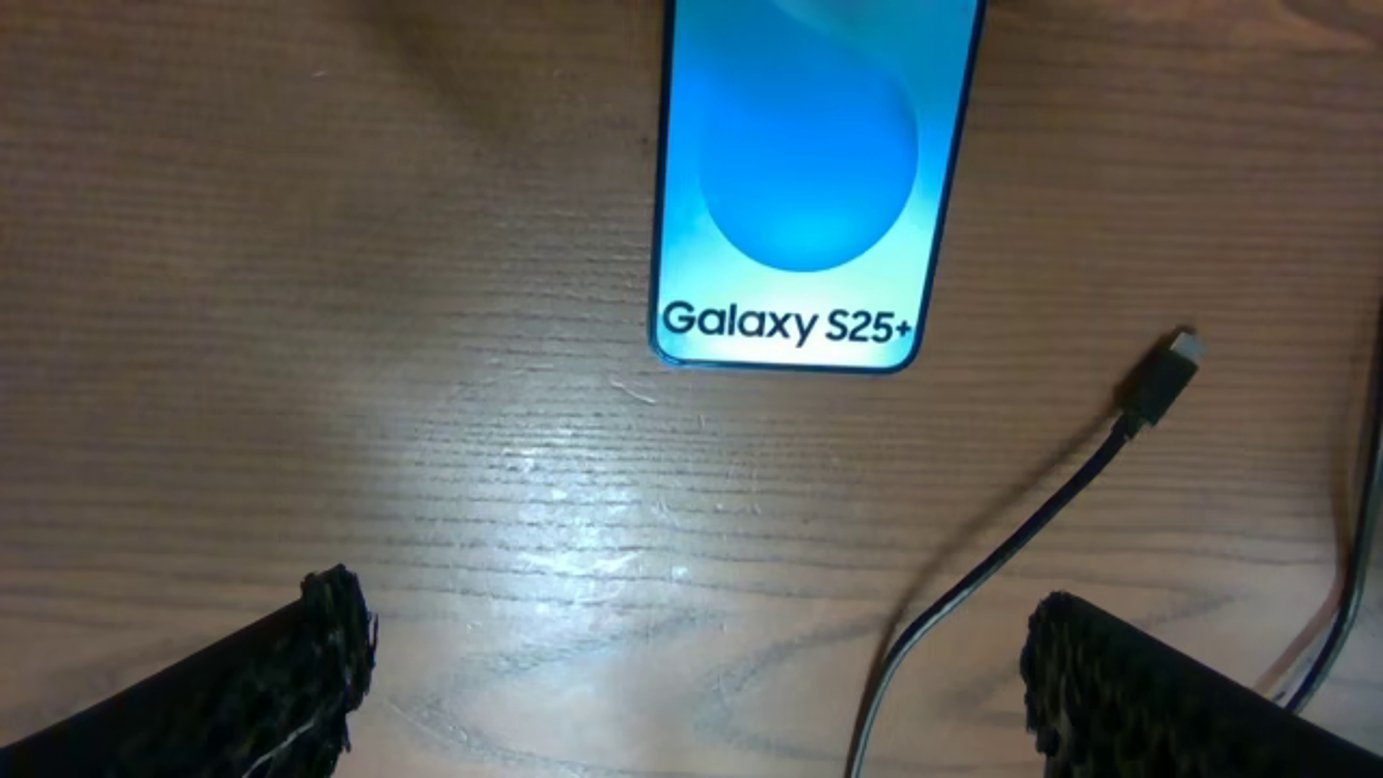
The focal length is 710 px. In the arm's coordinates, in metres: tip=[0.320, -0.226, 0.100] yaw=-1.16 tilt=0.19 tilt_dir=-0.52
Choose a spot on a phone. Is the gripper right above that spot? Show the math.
Phone: at (800, 182)
Spot straight below the gripper: (633, 380)
Offset right in the picture ~ 0.041 m
Offset up in the picture ~ 0.054 m
Picture right, in the arm's axes = (cos(yaw), sin(yaw)) = (cos(-1.16), sin(-1.16)) = (0.399, -0.917)
Picture up, in the arm's axes = (-sin(yaw), cos(yaw)) = (0.917, 0.399)
Move = offset right * picture right + offset up * picture up = 0.041 * (0.399, -0.917) + 0.054 * (0.917, 0.399) = (0.066, -0.016) m
Target = tip + move = (0.320, -0.226) + (0.066, -0.016) = (0.386, -0.242) m
Length of the move = sqrt(0.066**2 + (-0.016)**2) = 0.068 m
Lined up (within 0.02 m)? 0.068 >= 0.02, so no
